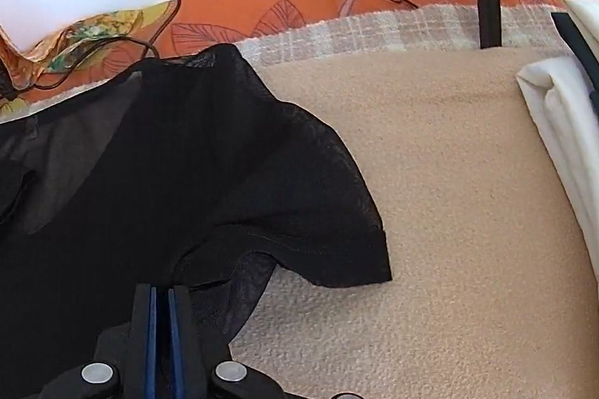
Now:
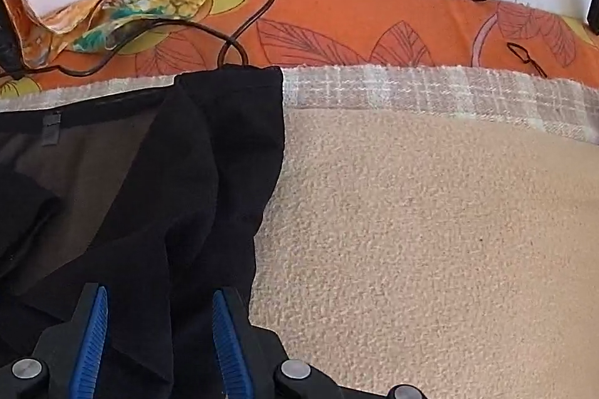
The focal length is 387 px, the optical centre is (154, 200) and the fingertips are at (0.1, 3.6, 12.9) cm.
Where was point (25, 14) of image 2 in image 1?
[11, 51]
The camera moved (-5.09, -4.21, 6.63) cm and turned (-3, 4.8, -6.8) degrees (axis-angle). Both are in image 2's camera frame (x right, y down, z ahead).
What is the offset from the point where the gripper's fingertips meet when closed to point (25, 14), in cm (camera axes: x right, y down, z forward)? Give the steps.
Same point in image 1: (11, 51)
Lens distortion: too large to triangulate
Estimated depth ~ 22.5 cm
Right of the camera ~ -8.6 cm
Down from the camera ~ -12.3 cm
Offset = (right, down, depth) - fingertips = (-8.6, -12.3, 22.5) - (0.1, 3.6, 12.9) = (-8.7, -15.9, 9.6) cm
Would closing now pinch that exact spot? no
